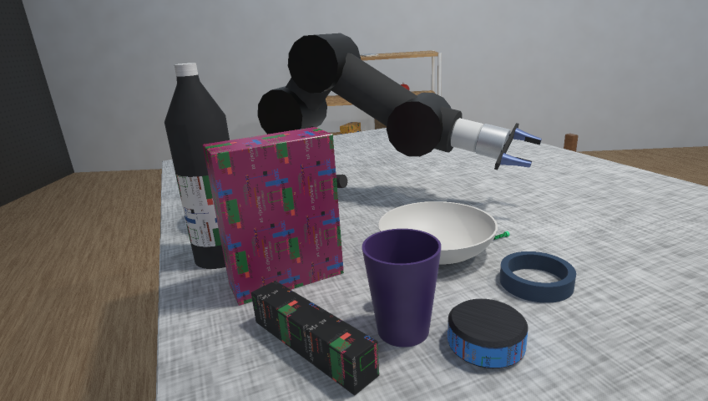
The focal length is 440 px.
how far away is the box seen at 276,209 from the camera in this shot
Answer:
Looking through the camera, the box seen at 276,209 is about 0.578 meters away.
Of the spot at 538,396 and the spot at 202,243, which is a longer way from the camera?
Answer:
Of the spot at 538,396 and the spot at 202,243, the more distant from the viewpoint is the spot at 202,243.
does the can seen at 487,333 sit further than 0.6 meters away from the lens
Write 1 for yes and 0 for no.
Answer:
0
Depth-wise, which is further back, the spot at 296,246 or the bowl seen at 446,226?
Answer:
Of the spot at 296,246 and the bowl seen at 446,226, the more distant from the viewpoint is the bowl seen at 446,226.
